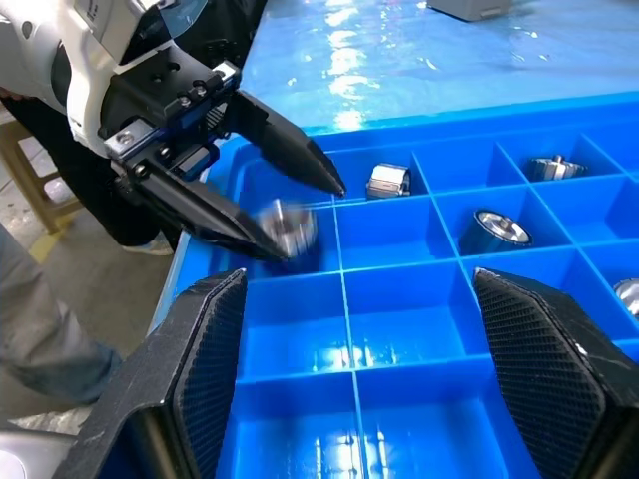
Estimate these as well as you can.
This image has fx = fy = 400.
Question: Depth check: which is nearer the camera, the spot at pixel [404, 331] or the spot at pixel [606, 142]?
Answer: the spot at pixel [404, 331]

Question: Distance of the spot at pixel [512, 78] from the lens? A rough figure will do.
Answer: 407 mm

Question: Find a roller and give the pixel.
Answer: [291, 228]

